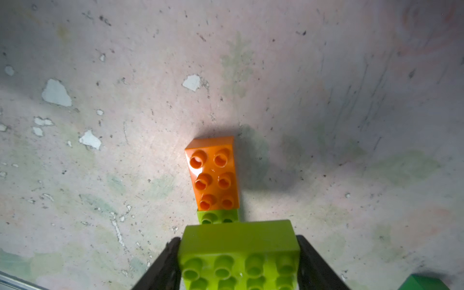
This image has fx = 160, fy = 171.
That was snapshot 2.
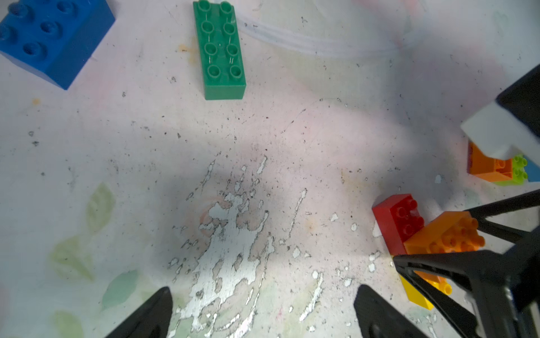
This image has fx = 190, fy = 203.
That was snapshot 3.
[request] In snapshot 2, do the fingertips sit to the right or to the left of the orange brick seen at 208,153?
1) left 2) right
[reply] 2
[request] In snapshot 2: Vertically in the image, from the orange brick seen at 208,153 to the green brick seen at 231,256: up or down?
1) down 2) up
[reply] 1
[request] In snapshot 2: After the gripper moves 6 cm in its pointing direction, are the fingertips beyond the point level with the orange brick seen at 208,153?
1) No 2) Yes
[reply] 2
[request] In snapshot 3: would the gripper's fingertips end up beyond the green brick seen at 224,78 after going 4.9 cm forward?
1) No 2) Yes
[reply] 1
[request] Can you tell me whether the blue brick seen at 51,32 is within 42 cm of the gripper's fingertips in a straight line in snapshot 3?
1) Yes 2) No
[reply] 1
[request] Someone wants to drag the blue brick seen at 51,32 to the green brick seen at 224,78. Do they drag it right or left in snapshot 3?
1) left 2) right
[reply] 2
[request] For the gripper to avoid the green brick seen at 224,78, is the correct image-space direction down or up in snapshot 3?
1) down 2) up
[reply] 1
